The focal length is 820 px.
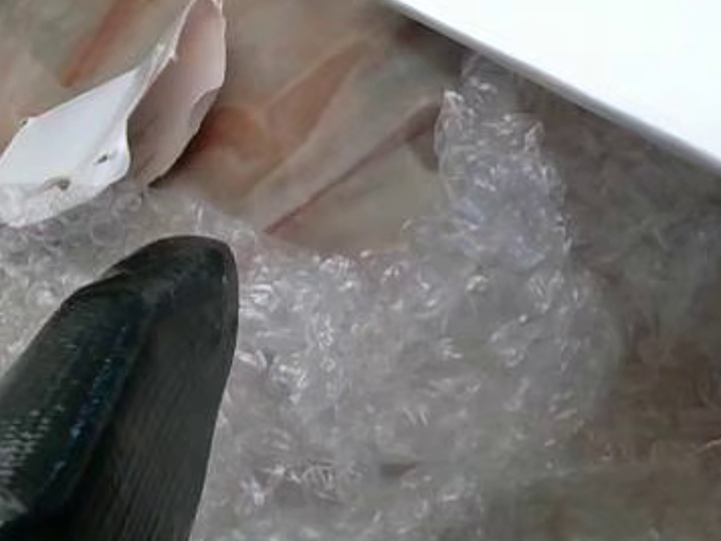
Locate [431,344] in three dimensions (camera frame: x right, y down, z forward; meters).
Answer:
(0.013, 0.013, 0.145)

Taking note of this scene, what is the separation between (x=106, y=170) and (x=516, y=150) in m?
0.128

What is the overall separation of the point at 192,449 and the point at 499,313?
0.230 feet

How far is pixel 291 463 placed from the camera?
0.154 metres

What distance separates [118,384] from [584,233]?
86 mm

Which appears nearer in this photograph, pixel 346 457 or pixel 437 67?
pixel 346 457

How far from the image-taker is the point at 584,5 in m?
0.138

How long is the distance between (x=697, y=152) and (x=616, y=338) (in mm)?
35

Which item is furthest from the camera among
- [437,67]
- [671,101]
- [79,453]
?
[437,67]

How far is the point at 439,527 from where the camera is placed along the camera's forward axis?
13.9 cm

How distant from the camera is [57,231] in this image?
229 mm

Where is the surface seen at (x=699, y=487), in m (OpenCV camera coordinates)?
(0.051, 0.033, 0.122)

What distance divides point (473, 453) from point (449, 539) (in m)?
0.015

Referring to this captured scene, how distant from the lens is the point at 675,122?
113 millimetres

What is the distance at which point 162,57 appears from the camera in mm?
236

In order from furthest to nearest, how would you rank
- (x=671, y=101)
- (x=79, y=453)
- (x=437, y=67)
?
(x=437, y=67)
(x=671, y=101)
(x=79, y=453)

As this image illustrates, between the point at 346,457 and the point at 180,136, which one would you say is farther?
the point at 180,136

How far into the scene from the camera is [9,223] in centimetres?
24.4

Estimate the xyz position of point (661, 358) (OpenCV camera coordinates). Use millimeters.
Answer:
(47, 14, 127)

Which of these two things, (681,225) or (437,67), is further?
(437,67)

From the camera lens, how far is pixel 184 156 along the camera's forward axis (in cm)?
25.7

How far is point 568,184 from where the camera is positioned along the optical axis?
0.130m

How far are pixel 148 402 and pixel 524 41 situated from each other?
94 millimetres
